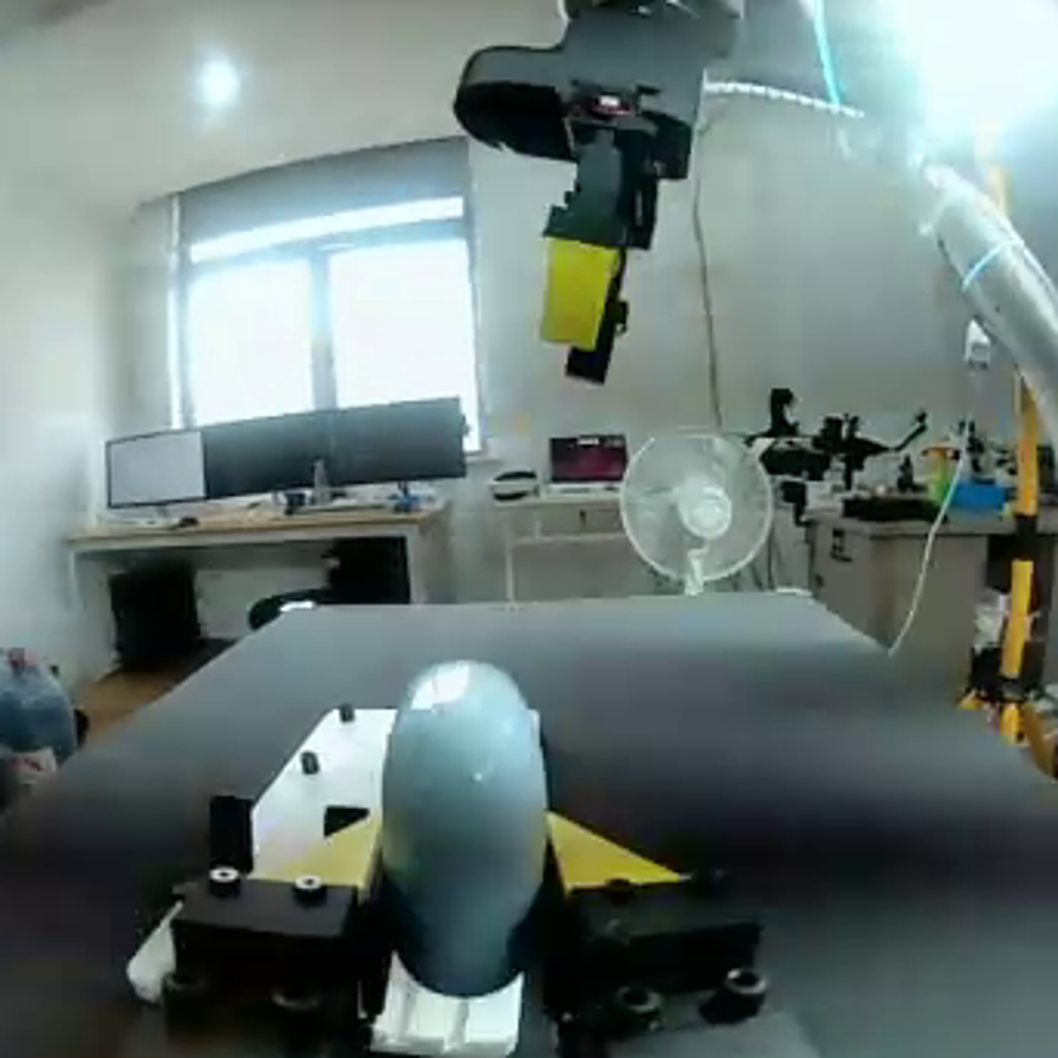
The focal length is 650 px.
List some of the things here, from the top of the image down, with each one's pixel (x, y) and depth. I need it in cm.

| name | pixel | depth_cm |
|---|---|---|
| black computer monitor | [393, 442] | 258.0 |
| black computer monitor | [242, 458] | 266.3 |
| white electric fan | [695, 504] | 118.1 |
| white desk | [522, 519] | 249.4 |
| white desk | [424, 532] | 228.5 |

